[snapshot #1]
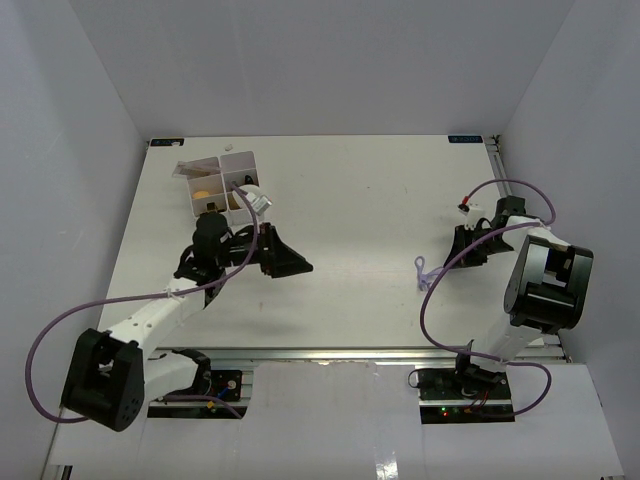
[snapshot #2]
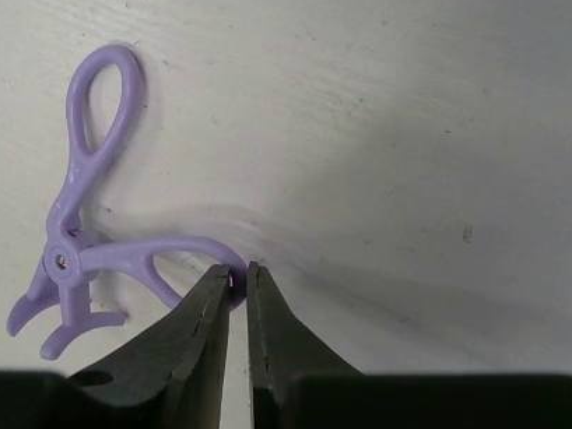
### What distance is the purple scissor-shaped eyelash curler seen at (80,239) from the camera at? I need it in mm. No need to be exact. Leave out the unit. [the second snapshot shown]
179

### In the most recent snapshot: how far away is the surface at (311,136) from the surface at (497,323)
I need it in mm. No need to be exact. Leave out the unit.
68

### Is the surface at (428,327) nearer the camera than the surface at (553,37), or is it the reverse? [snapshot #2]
surface at (553,37)

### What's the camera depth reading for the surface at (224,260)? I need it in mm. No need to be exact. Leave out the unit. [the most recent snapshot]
161

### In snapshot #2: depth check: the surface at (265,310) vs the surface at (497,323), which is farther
surface at (497,323)

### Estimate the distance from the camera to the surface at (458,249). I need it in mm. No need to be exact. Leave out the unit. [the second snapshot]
139

